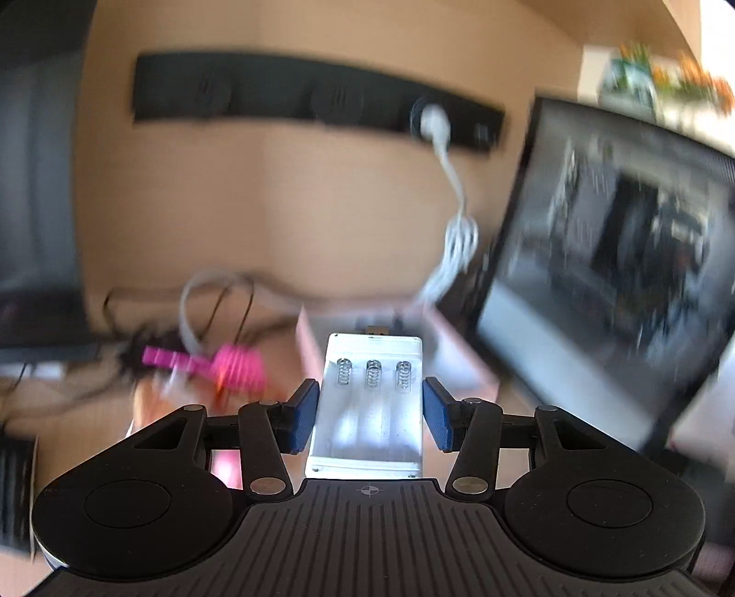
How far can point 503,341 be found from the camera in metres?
0.494

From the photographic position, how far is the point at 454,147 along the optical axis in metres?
0.459

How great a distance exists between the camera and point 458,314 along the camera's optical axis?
614 millimetres

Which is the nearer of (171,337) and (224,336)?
(171,337)

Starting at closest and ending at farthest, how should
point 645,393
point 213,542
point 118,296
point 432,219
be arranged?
point 213,542 → point 645,393 → point 118,296 → point 432,219

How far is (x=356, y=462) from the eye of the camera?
11.6 centimetres

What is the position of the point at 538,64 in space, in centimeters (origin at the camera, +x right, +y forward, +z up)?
(28.9, 42.8, 40.6)

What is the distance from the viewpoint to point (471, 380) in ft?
1.387

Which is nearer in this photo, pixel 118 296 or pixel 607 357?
pixel 607 357

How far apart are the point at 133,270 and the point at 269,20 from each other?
0.354m

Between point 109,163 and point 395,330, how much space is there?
1.402ft

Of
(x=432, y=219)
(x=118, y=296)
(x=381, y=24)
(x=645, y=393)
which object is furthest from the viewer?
(x=432, y=219)

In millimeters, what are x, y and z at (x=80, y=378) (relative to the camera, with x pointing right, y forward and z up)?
(-381, 326, -100)

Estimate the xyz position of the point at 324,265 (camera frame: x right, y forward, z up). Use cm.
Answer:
(-6.3, 48.7, 5.4)

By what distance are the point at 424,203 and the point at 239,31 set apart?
0.354m

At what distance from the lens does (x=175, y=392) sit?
0.304m

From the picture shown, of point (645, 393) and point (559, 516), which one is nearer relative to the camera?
point (559, 516)

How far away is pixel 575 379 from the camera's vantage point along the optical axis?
37.5cm

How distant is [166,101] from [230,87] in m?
0.074

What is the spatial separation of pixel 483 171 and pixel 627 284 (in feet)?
0.958

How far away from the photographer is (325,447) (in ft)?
0.392

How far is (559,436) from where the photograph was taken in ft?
0.257

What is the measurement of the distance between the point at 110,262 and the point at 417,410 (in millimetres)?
427
